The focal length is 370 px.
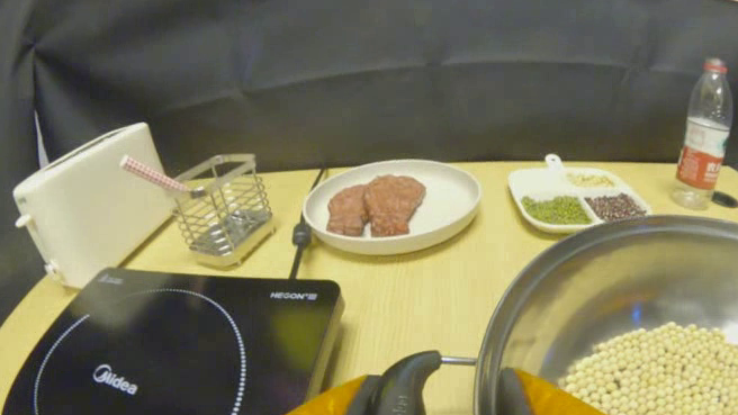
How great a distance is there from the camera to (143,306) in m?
0.26

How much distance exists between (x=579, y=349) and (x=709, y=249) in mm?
129

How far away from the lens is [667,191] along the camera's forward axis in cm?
40.2

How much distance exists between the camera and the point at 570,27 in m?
0.45

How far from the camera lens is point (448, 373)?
0.757 feet

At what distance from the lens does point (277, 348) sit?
21.1cm

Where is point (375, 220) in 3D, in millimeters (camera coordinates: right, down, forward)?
(7, 17, 407)

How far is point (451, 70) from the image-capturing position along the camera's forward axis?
527mm

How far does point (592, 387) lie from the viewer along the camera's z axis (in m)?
0.16

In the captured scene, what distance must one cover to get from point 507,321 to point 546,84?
1.670ft

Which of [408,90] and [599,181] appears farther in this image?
[408,90]

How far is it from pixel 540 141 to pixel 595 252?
426 millimetres

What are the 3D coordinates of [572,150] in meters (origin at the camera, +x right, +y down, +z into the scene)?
(0.344, -0.117, 0.540)

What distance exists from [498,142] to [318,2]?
409 mm

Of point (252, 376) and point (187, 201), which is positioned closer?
point (252, 376)

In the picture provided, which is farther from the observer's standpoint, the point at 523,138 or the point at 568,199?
the point at 523,138

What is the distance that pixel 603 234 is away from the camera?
7.38 inches
